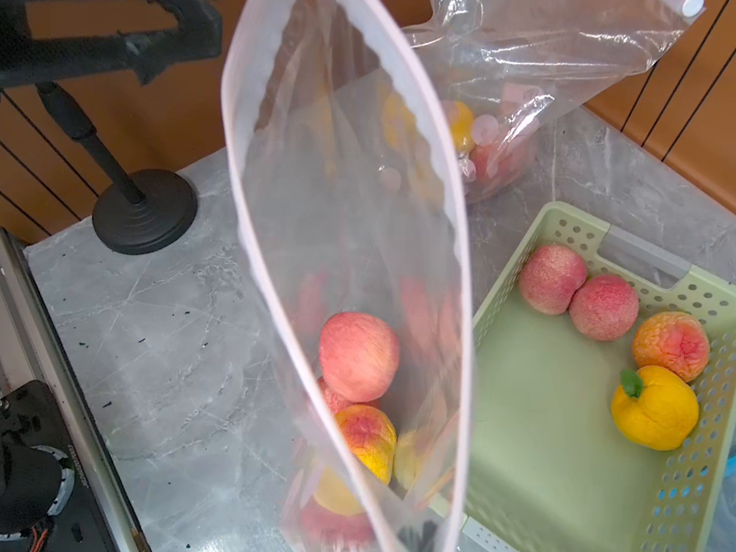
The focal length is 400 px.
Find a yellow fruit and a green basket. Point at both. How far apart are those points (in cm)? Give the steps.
Yellow fruit: pixel (656, 400), depth ≈ 34.2 cm
Green basket: pixel (591, 510), depth ≈ 35.6 cm
Difference across the image ≈ 10.5 cm
Depth difference = 35.6 − 34.2 = 1.4 cm
Total distance = √(difference across the image² + depth difference²) = √(10.5² + 1.4²) = 10.6 cm
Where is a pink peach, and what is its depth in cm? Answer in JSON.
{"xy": [603, 305], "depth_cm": 38.6}
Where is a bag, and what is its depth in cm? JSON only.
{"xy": [532, 38], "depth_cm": 35.2}
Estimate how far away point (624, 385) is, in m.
0.36
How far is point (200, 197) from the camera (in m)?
0.51
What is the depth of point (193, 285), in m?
0.45
